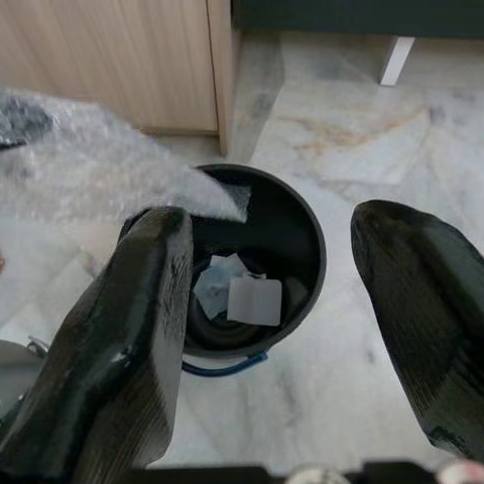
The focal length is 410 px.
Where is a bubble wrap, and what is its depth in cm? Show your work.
Pixel: (117, 173)
Edge pixels: (73, 219), (93, 104)
Apparent size = √((93 - 73)² + (219 - 104)²) = 117 px
True size ≈ 9.0 cm
Depth = focal length · true size / apparent size = 410 · 9.0 / 117 = 31.5 cm
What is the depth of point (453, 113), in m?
1.000
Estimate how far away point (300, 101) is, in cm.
103.4
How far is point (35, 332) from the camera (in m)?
0.827
